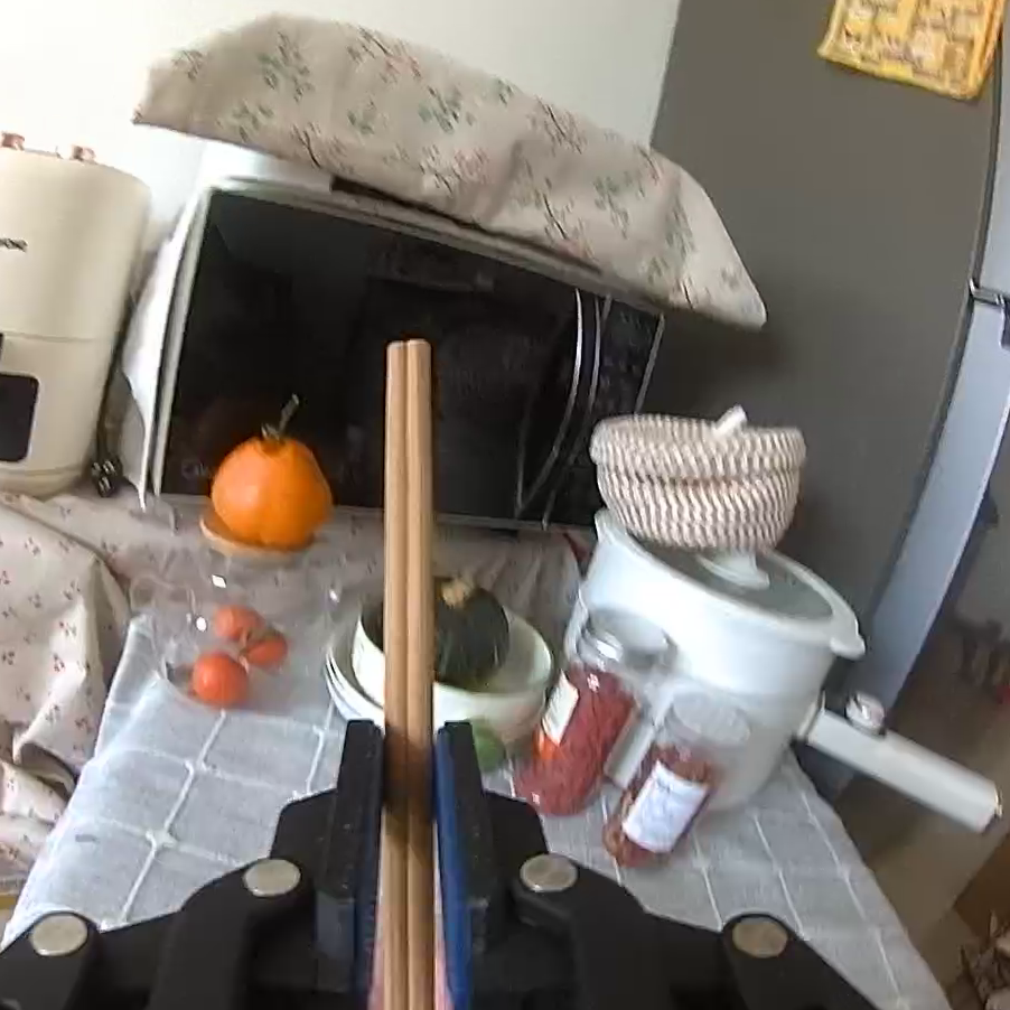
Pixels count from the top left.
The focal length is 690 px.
To keep the part of the microwave located at (297, 287) in view, which half of the photo should you cover, the right or left?
right
Suppose two copies of the squash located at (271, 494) slid sideways at the same speed in opposite directions. Which way, left or right, is the one that exits the photo last going?
right
